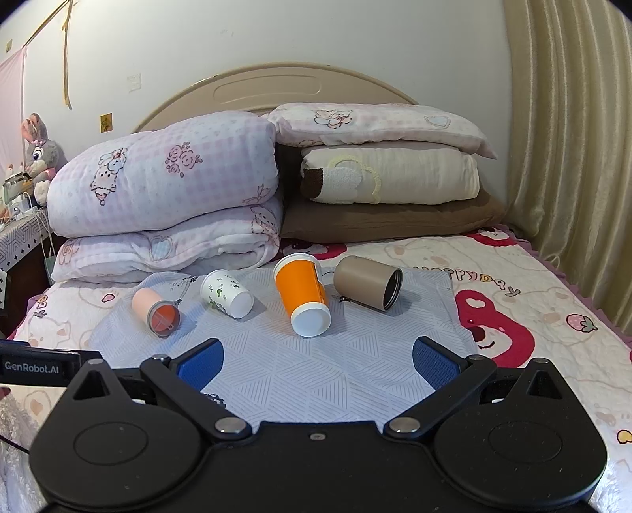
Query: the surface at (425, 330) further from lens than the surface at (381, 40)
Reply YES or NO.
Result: NO
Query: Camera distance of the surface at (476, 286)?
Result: ~58.2 cm
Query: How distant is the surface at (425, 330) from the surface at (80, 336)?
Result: ~67.4 cm
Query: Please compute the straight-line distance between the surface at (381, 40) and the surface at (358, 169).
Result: ~73.8 cm
